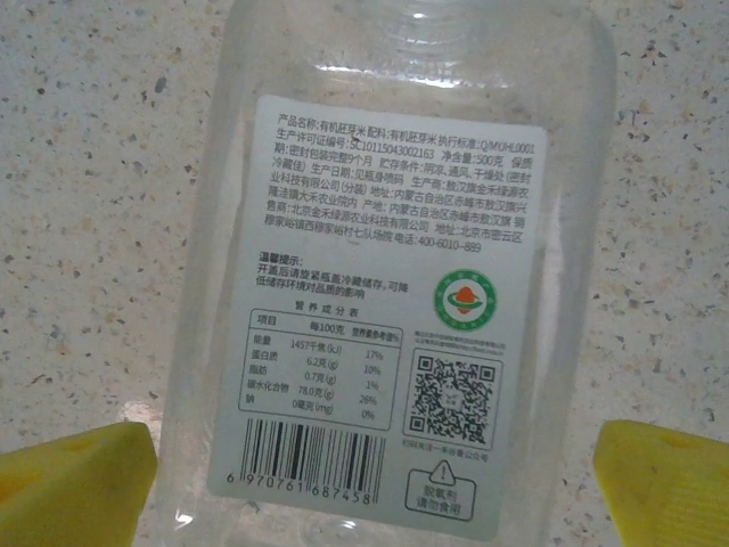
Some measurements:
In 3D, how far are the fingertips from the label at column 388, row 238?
~4.3 cm
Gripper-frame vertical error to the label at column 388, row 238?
up 3.9 cm
